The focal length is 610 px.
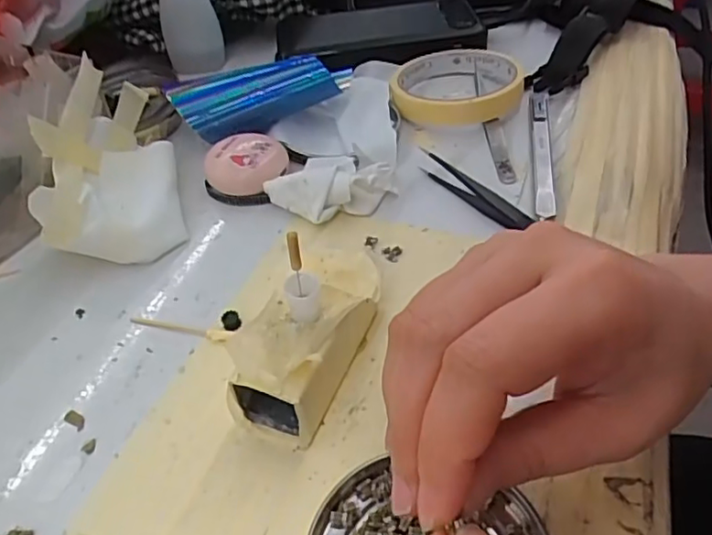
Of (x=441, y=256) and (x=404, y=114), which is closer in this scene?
(x=441, y=256)

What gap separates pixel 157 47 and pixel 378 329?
13.61 inches

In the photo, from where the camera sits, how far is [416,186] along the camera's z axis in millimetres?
359

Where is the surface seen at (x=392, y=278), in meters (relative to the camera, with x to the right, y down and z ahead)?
(0.018, 0.006, 0.303)

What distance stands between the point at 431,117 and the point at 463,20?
119mm

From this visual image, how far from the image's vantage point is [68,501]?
23.0cm

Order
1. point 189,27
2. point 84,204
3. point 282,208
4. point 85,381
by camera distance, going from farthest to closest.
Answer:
point 189,27
point 282,208
point 84,204
point 85,381

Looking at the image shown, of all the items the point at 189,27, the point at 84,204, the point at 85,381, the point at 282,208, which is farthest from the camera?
the point at 189,27

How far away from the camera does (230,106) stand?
376 mm

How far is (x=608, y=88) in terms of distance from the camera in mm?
411

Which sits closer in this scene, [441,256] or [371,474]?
[371,474]

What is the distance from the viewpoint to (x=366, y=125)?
391mm

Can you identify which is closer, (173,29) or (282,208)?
(282,208)

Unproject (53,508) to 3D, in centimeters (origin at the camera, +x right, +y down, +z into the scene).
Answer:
(-11.4, 9.1, 22.8)

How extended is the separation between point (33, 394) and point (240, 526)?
4.64 inches

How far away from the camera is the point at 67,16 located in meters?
0.44

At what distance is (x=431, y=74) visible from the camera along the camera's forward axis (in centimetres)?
44.6

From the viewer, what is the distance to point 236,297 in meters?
0.30

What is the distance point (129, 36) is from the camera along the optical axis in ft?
1.63

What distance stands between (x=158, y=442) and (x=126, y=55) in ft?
1.21

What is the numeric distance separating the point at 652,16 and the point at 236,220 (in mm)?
366

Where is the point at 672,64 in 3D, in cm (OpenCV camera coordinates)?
(22.8, -14.6, 43.6)
